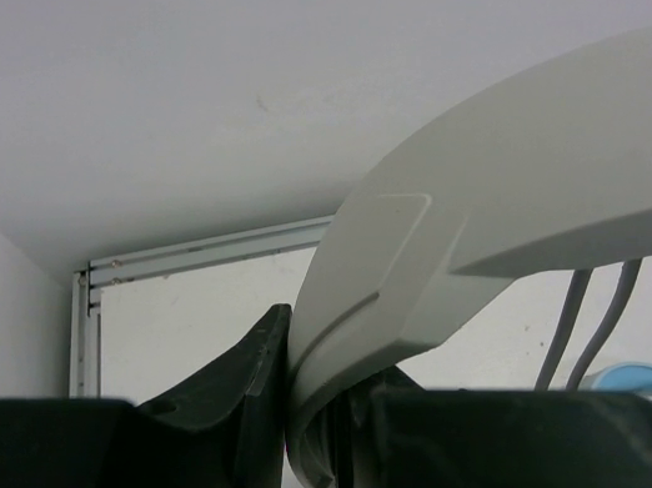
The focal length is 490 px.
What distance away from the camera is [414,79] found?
1.922 ft

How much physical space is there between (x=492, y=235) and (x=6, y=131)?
60.6 cm

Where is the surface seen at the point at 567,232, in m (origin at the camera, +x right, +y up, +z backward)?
(0.032, 0.001, -0.064)

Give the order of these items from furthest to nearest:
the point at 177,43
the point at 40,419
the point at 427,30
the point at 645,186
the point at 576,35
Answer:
the point at 576,35 > the point at 427,30 > the point at 177,43 > the point at 645,186 > the point at 40,419

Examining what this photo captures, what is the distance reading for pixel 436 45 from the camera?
0.552 m

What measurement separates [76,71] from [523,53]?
497mm

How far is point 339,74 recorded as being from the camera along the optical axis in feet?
1.834

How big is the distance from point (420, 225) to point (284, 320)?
6.2cm

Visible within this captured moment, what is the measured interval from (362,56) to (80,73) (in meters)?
0.294

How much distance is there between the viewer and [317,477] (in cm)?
11.3

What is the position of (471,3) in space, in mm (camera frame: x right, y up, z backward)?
(152, 252, -515)

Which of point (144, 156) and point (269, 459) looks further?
point (144, 156)

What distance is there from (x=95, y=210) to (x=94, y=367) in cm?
21.1

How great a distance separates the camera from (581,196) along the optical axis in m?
0.064

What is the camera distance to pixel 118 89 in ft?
1.696

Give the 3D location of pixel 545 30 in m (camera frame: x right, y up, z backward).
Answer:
(0.252, 0.245, -0.563)

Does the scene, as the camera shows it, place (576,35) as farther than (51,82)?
Yes

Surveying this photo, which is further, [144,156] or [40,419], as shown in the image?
[144,156]

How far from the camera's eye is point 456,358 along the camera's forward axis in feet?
2.038

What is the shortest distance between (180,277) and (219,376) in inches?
24.71

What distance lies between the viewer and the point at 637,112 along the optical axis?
0.217 ft

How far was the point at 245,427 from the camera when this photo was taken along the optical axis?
70 mm

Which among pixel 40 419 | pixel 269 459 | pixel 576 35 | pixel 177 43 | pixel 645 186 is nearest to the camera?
pixel 40 419
